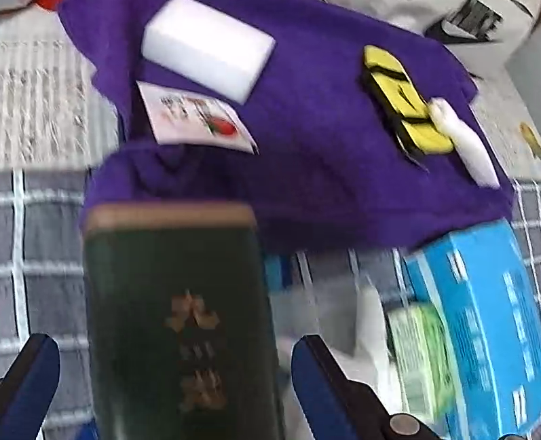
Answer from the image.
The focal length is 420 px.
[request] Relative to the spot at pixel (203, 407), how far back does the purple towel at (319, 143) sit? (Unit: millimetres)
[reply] 154
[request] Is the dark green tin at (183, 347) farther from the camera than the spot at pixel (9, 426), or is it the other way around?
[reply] dark green tin at (183, 347)
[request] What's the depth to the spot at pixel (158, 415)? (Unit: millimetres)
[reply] 141
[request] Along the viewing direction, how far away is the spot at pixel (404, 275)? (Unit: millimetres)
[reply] 301
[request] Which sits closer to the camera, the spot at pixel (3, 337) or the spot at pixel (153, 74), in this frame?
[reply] spot at pixel (3, 337)
